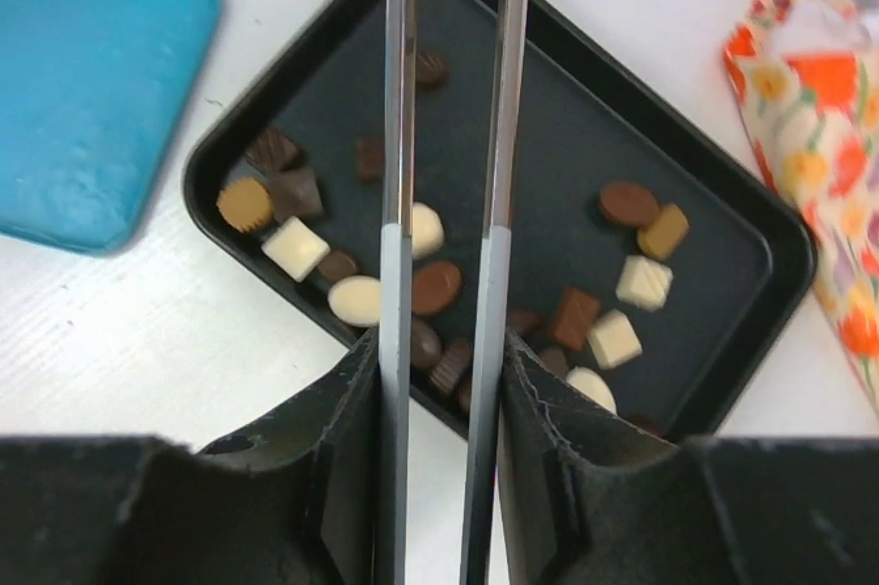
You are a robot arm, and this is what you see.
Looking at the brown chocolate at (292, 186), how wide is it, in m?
0.026 metres
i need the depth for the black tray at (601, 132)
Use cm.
37.2 centimetres
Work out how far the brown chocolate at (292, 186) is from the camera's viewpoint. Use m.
0.324 metres
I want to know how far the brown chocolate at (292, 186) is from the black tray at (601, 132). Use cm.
20.1 centimetres
